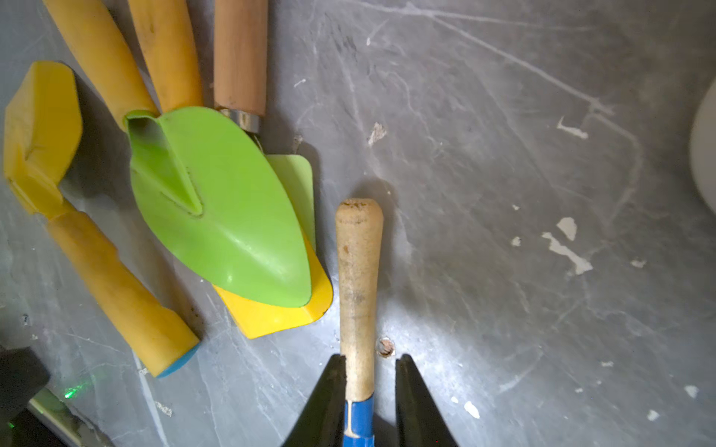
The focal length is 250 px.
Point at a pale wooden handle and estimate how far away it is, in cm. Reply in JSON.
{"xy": [359, 215], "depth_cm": 11.0}
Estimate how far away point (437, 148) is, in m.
0.121
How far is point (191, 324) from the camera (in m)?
0.164
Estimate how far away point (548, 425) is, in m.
0.121
